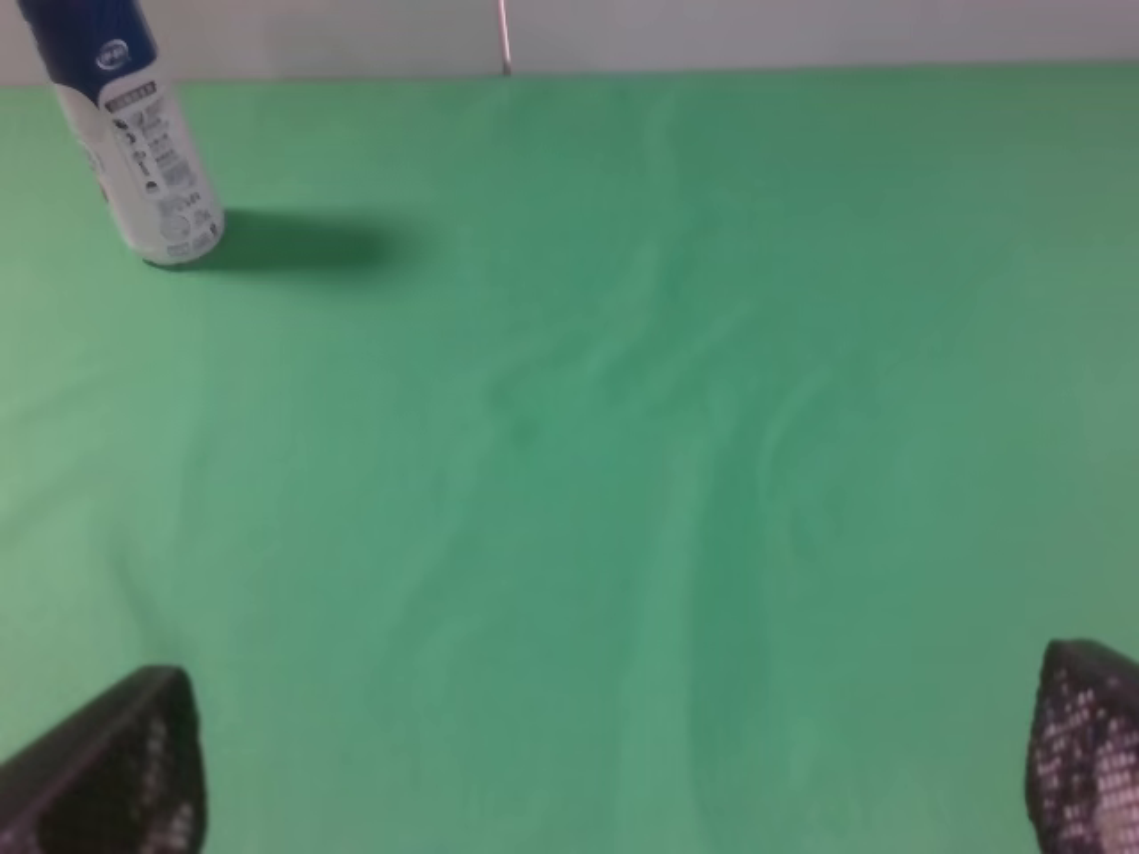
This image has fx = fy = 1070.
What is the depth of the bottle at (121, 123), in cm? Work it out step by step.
True size ~ 4.6 cm
Opposite edges: (79, 142), (174, 101)
Size in the image = sqrt((174 - 79)**2 + (142 - 101)**2) = 103 px
Depth = focal length * true size / size in the image = 1070 * 4.6 / 103 = 47.8 cm
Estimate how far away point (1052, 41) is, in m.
0.633
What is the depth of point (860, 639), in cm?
39.3
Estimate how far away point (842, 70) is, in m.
0.644
